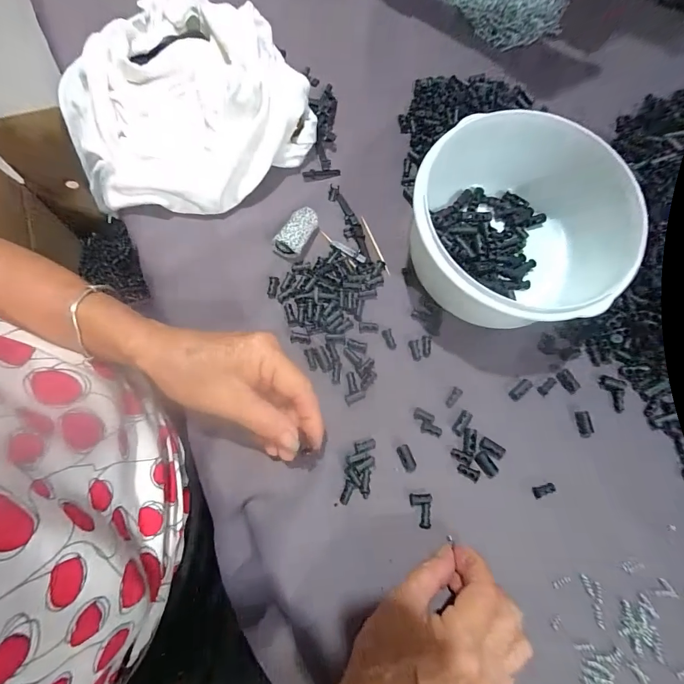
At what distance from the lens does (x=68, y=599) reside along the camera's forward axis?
197mm

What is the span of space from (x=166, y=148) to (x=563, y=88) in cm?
39.7

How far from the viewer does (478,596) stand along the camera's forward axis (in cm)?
22.0

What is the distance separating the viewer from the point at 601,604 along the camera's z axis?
263 millimetres

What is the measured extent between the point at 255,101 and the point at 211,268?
142 millimetres

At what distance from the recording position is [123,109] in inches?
12.32

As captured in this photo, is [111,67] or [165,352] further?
[111,67]

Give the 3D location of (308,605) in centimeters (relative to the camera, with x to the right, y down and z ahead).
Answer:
(-2.4, 18.6, 25.4)

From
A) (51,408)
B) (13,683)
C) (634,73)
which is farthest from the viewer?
(634,73)

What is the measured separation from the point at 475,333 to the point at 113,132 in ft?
1.175

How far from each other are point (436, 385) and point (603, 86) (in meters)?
0.366

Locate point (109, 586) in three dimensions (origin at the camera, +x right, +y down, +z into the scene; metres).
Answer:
(-0.141, 0.148, 0.218)

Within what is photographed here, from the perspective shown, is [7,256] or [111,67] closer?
[7,256]

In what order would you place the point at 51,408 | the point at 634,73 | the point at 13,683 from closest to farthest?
1. the point at 13,683
2. the point at 51,408
3. the point at 634,73

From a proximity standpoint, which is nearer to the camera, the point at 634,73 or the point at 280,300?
the point at 280,300

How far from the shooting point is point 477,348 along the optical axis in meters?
0.304

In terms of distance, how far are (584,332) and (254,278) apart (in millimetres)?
285

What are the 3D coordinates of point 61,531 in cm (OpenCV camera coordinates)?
(-15.5, 10.5, 19.9)

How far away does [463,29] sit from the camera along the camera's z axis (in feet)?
1.258

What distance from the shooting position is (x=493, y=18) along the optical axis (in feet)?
1.244

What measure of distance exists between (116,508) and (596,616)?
0.354 m

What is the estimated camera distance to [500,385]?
11.90 inches

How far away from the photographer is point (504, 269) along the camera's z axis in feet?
1.015
